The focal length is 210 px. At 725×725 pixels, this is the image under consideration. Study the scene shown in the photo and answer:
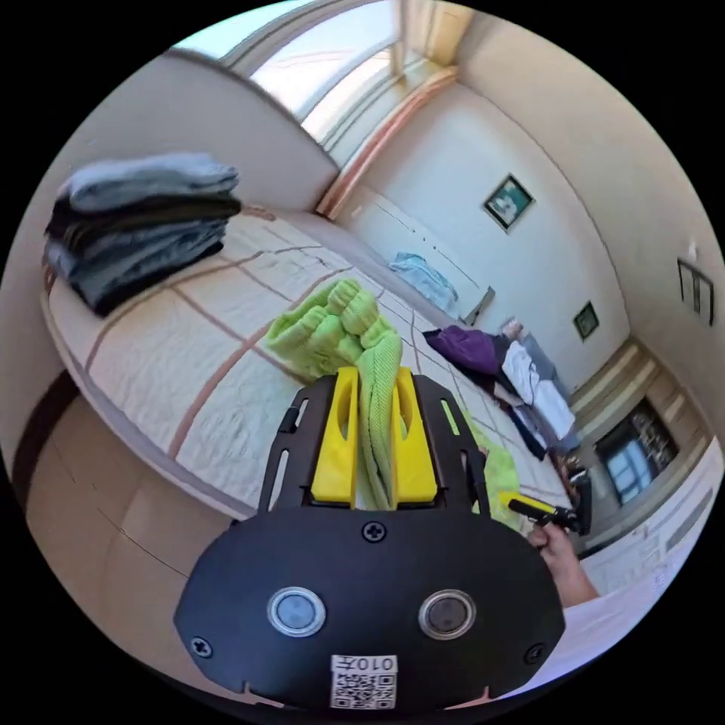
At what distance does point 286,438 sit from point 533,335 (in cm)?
347.2

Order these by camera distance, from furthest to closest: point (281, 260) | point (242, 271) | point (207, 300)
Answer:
point (281, 260)
point (242, 271)
point (207, 300)

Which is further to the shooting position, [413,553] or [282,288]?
[282,288]

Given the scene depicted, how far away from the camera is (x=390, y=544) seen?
0.043 m

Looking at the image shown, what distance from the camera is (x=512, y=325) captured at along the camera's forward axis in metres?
2.296

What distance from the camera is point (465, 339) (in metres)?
1.002

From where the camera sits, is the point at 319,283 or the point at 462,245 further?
the point at 462,245

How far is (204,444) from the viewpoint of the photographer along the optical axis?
186mm

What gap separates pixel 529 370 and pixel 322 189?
2.086m

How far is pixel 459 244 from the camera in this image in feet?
6.752

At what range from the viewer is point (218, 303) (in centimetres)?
30.4

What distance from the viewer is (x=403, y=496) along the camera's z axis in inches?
2.45

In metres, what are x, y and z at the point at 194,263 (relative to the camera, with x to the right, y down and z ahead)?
(-0.362, -0.226, 0.328)

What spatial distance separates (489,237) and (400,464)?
2875mm

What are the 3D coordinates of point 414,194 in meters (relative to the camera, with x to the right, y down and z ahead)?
(0.546, -1.955, 1.835)

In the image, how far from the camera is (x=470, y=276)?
2.223 meters

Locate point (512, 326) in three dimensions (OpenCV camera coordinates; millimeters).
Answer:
(1892, -564, 2305)

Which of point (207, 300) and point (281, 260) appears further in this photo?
point (281, 260)

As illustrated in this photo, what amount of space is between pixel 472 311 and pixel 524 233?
126.7 cm

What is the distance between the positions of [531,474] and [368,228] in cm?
254.5

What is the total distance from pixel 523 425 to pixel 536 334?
250.5 centimetres

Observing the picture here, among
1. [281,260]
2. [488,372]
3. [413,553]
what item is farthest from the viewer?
[488,372]

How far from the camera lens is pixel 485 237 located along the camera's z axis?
77.27 inches
